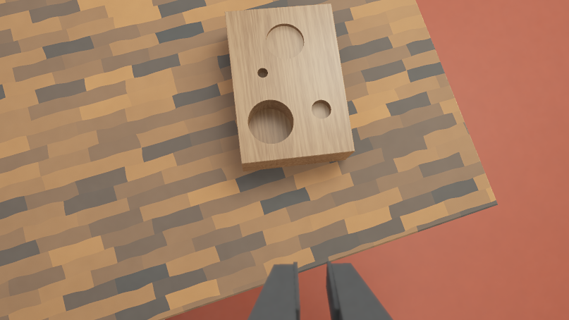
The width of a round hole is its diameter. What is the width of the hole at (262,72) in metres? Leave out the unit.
0.011
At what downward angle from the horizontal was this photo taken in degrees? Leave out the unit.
78
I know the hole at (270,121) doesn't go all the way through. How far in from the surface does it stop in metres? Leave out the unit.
0.031
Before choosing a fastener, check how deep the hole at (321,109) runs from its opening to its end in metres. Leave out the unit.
0.010
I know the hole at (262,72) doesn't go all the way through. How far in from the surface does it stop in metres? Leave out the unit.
0.012
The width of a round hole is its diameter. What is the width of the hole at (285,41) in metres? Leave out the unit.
0.042
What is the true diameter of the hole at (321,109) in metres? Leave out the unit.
0.022
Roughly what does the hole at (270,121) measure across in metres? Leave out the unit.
0.049
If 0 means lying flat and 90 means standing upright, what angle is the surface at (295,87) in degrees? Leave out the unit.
0
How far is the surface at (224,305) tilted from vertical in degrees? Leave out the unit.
90
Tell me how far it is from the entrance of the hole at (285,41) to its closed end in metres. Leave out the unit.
0.005
